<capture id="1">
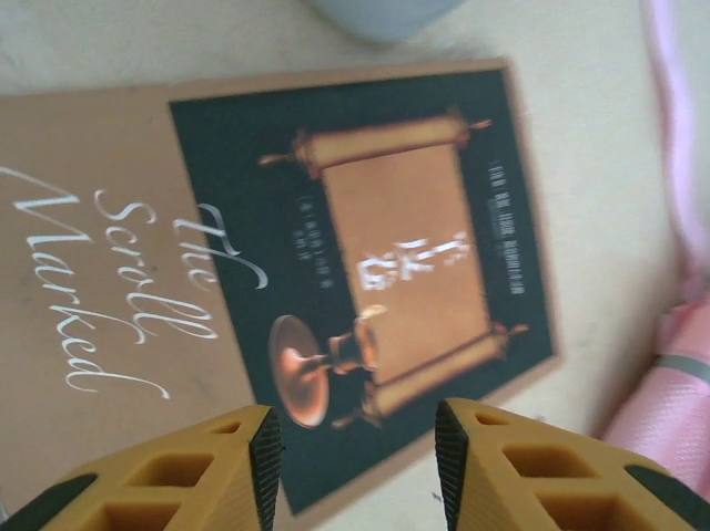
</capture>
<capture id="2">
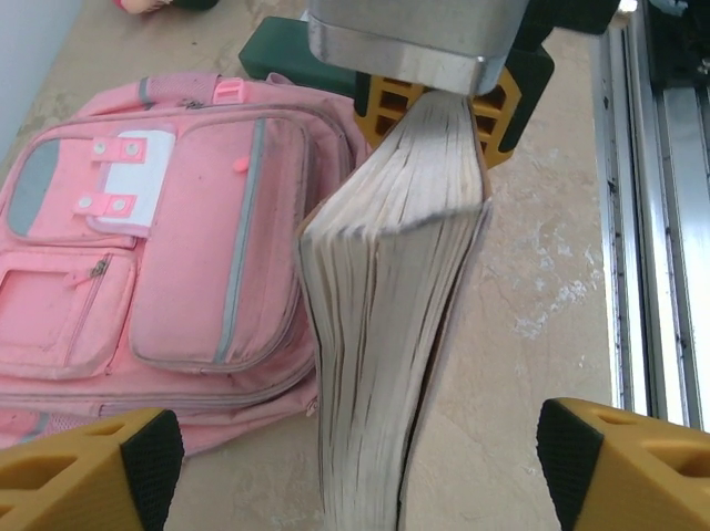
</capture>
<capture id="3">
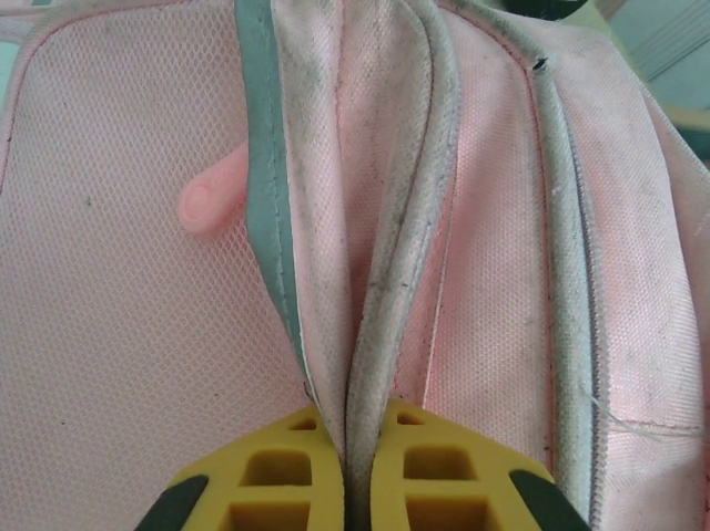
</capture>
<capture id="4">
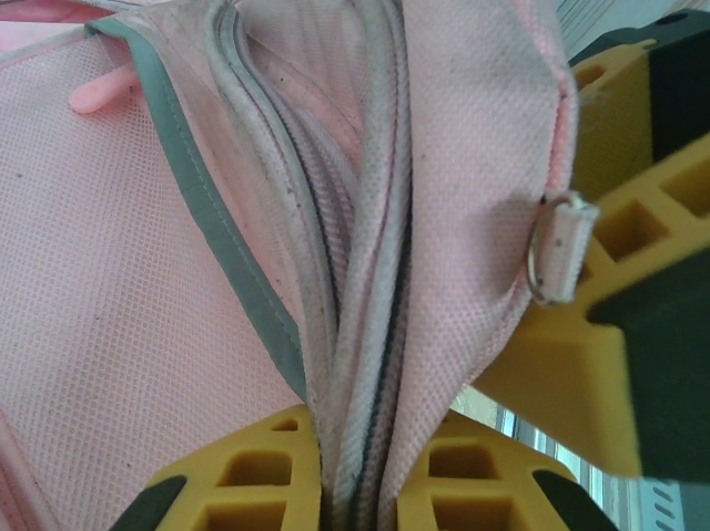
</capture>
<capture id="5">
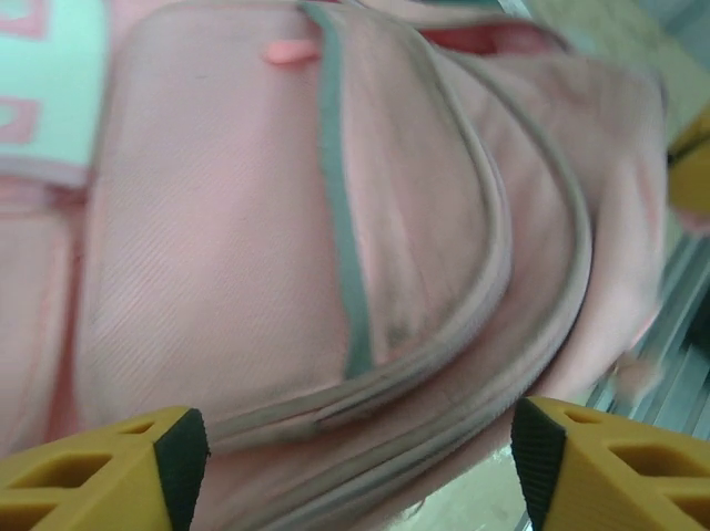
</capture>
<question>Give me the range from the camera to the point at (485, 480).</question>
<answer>10.1 inches.</answer>
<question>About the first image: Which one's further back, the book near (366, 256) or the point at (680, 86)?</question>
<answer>The point at (680, 86).</answer>
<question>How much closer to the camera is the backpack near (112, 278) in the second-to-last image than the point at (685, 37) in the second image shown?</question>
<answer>8.0 inches.</answer>
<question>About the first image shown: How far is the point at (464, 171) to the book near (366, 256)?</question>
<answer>2.2 inches.</answer>
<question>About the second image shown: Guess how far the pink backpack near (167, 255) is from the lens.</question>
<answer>13.2 inches.</answer>
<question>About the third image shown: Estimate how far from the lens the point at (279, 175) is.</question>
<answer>3.2 inches.</answer>
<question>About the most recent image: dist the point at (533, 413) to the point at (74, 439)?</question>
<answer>3.3 inches.</answer>
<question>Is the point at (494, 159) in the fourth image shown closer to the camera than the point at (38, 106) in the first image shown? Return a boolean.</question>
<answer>True</answer>
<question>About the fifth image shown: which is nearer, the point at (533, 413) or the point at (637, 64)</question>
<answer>The point at (533, 413).</answer>
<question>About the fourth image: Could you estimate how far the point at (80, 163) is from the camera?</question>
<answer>7.0 inches.</answer>
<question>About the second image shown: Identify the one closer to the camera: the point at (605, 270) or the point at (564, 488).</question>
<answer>The point at (564, 488).</answer>
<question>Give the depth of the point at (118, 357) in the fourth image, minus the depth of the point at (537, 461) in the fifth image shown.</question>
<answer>2.5 inches.</answer>
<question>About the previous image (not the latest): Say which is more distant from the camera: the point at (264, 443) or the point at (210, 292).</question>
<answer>The point at (210, 292).</answer>
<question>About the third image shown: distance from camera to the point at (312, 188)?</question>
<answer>3.3 inches.</answer>
